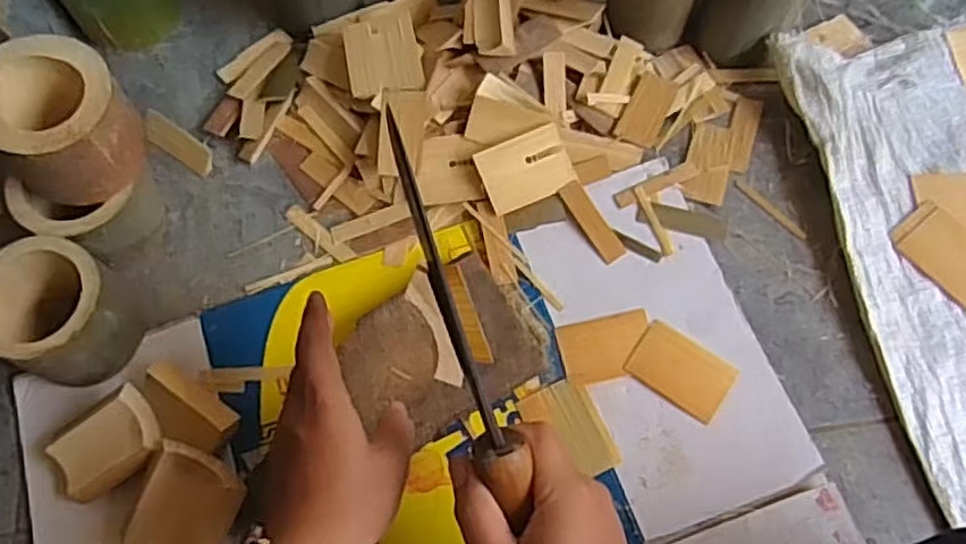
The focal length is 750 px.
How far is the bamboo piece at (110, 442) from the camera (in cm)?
52.0
